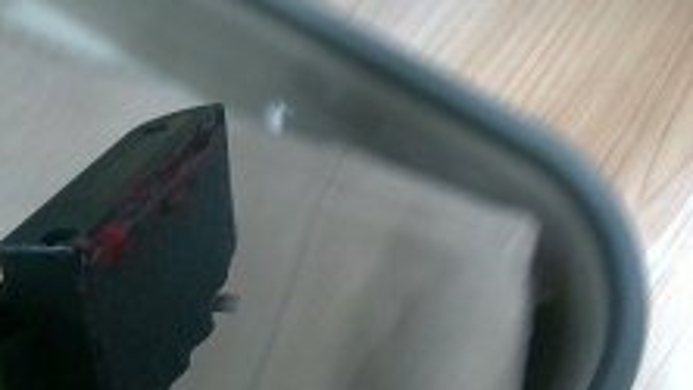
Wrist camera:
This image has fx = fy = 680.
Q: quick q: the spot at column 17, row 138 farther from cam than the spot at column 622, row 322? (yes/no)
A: Yes.
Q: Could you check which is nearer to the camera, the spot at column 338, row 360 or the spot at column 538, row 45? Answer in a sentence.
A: Pretty sure it's the spot at column 338, row 360.
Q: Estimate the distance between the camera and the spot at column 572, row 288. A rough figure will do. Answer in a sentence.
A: It's about 141 millimetres away.
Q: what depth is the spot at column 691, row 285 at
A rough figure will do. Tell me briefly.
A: Estimated at 208 millimetres.
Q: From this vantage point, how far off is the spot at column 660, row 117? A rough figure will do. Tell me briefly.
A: 228 millimetres, roughly.
